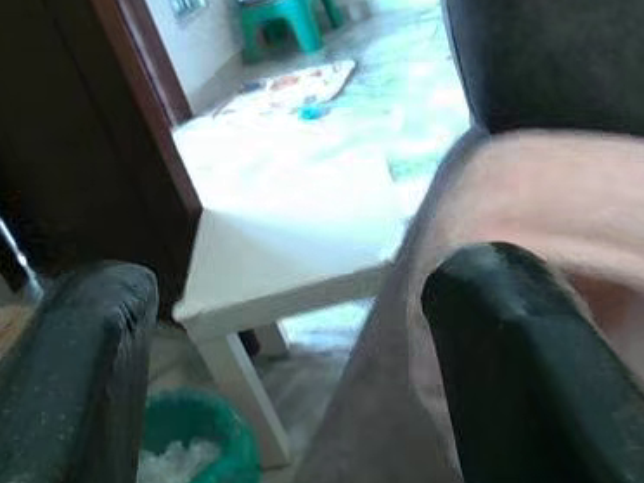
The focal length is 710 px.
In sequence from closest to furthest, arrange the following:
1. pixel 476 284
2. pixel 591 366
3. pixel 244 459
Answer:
pixel 591 366
pixel 476 284
pixel 244 459

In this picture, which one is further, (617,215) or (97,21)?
(97,21)

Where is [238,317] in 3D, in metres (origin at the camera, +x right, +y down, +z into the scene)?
(-0.117, 0.104, 0.962)

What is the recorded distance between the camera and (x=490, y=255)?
0.104 metres

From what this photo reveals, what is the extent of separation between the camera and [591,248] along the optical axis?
0.152m

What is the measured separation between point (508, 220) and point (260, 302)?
2.641 ft

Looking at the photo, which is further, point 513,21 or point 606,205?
point 513,21

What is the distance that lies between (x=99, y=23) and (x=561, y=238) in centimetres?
102.7

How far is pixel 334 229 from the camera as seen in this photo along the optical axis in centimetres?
103.3

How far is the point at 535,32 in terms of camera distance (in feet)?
1.981

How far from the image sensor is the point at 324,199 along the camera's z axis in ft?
3.666

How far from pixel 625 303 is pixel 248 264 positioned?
2.897 feet

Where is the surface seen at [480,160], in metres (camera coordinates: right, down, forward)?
(0.040, -0.021, 0.184)

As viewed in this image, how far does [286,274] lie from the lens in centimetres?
96.8

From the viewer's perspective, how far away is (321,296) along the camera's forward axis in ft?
3.114

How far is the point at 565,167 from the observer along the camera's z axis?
0.172 meters

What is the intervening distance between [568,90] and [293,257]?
0.490 metres

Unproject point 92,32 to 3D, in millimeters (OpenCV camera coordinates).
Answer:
(-360, -329, 1069)

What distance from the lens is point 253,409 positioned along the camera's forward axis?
1055 millimetres

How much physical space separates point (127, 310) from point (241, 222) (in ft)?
3.475

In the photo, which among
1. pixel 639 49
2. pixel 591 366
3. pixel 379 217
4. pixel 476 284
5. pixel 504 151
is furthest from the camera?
pixel 379 217

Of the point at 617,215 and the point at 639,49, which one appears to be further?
the point at 639,49
